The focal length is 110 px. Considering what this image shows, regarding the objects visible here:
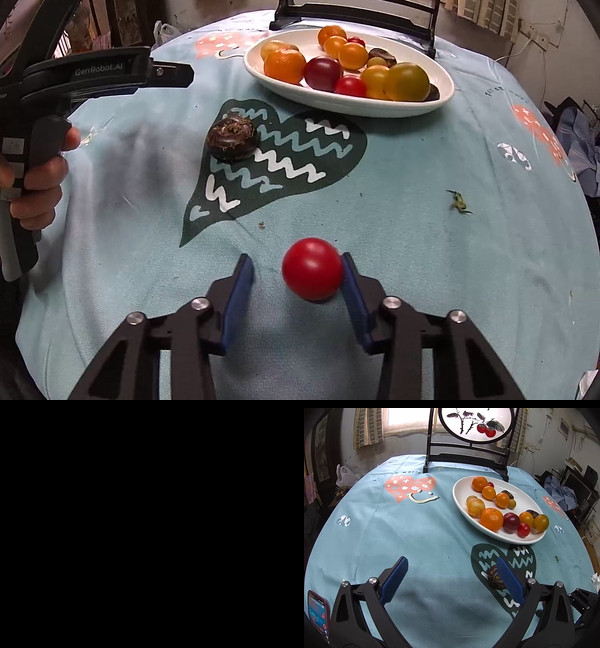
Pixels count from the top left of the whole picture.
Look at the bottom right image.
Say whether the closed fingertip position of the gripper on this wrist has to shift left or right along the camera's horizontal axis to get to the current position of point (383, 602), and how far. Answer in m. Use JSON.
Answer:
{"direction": "left", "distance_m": 0.046}

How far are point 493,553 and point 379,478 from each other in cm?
39.5

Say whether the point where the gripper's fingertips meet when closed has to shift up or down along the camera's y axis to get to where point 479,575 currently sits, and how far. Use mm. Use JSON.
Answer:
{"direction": "down", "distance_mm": 43}

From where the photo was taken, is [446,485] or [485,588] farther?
[446,485]

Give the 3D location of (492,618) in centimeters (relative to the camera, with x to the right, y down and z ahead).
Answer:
(5.7, 13.1, 11.1)

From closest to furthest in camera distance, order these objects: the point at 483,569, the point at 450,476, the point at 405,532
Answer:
the point at 483,569 → the point at 405,532 → the point at 450,476

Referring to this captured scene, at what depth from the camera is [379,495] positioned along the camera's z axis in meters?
0.247

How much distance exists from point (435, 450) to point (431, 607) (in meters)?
1.112

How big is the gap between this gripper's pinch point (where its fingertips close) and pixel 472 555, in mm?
62

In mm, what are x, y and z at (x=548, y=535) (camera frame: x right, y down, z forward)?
(269, 30, 231)

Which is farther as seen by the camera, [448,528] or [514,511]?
[514,511]

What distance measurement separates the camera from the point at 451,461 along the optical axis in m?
0.426

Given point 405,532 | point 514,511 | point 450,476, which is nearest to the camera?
point 405,532

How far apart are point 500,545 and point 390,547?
196 millimetres

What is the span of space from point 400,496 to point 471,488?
0.192 metres

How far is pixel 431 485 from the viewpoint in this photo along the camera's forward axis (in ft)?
1.018

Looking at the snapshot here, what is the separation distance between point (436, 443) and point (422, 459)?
0.163 meters

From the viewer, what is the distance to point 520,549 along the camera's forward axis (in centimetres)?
19.8

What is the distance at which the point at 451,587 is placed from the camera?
14.1 cm

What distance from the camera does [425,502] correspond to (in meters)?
0.253

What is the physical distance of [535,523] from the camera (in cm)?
20.0

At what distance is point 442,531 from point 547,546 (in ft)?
0.858

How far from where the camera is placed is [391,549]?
0.543ft

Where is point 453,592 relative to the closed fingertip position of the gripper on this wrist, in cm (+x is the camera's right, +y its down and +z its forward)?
(0.2, 5.8, 0.7)

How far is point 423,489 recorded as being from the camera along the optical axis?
0.949 feet

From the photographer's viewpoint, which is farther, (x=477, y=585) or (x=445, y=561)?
(x=445, y=561)

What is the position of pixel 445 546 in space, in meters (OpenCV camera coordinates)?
(-0.011, 0.035, 0.185)
